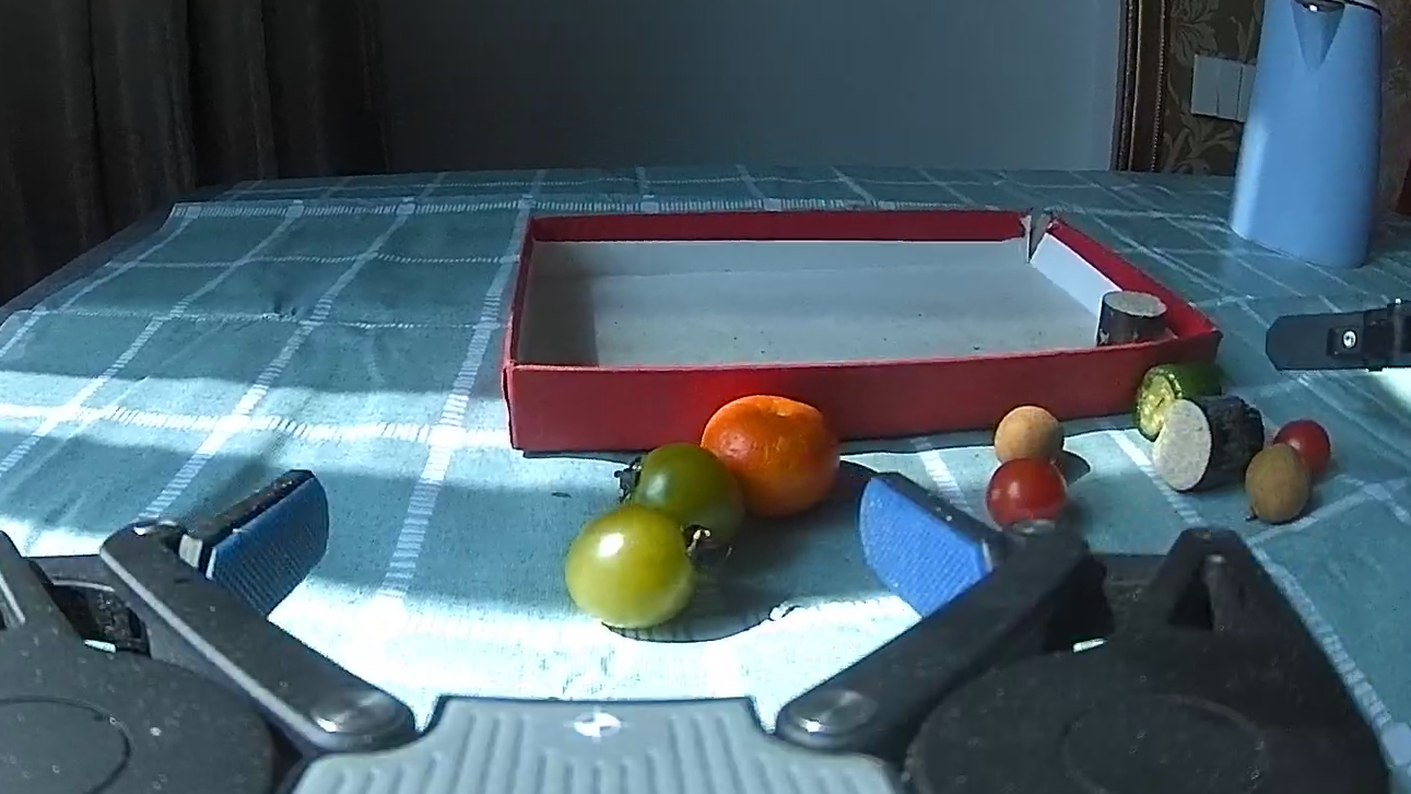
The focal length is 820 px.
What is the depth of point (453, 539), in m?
0.236
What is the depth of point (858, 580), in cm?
21.5
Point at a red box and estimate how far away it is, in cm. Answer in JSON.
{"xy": [837, 390], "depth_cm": 27.3}
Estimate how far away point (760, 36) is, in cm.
120.7
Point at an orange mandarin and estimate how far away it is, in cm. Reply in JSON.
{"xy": [774, 453], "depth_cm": 23.7}
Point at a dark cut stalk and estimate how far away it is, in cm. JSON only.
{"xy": [1206, 442], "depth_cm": 22.1}
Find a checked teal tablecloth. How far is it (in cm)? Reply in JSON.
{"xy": [291, 308], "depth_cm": 40.9}
